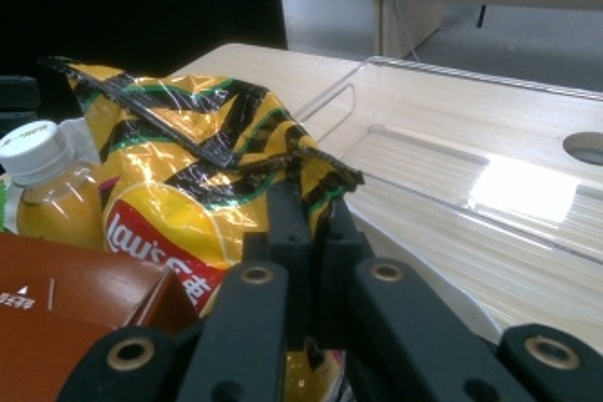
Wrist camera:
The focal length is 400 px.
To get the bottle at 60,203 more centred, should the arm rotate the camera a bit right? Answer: no
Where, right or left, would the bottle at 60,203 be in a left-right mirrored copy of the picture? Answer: right
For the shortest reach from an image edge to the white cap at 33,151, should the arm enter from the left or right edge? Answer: left
